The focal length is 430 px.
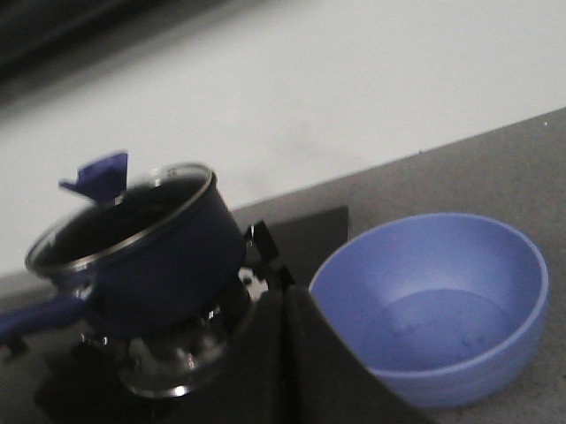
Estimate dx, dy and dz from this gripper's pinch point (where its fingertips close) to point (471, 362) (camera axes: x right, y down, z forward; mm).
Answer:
(89, 46, 95)

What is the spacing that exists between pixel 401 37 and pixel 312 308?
0.51 m

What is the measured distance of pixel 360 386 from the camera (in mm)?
69

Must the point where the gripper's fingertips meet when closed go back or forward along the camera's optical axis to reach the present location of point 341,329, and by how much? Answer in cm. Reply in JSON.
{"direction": "forward", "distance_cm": 19.1}

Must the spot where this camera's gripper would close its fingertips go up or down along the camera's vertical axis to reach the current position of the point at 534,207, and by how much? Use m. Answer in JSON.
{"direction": "up", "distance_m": 0.028}

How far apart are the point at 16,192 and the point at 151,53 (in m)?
0.34

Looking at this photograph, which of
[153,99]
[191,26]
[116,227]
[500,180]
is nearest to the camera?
[116,227]

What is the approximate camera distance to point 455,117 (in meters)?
0.58

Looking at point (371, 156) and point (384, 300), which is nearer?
point (384, 300)

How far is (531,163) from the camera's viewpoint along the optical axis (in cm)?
46.4

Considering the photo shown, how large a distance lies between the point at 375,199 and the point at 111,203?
0.985ft

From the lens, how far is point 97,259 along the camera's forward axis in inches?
12.31

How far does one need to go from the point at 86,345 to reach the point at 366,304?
0.830 ft

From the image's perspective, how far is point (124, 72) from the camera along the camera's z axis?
23.07 inches

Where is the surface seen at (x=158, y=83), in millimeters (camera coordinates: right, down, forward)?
(-173, -162, 589)

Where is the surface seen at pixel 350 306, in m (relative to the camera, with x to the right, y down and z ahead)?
(0.048, 0.077, 0.324)

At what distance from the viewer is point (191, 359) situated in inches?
15.10

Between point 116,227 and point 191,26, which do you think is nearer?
point 116,227

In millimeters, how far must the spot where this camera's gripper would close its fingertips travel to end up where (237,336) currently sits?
287

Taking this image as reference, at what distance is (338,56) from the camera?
55.4 cm

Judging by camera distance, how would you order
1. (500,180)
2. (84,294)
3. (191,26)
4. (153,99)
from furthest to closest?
(153,99)
(191,26)
(500,180)
(84,294)

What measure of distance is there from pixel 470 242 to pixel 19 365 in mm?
525

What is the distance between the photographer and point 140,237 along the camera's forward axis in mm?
315

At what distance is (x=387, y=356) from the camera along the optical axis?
0.30 metres

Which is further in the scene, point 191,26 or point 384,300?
point 191,26

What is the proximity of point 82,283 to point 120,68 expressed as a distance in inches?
14.20

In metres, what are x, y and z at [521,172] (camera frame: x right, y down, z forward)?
(0.246, -0.031, 0.457)
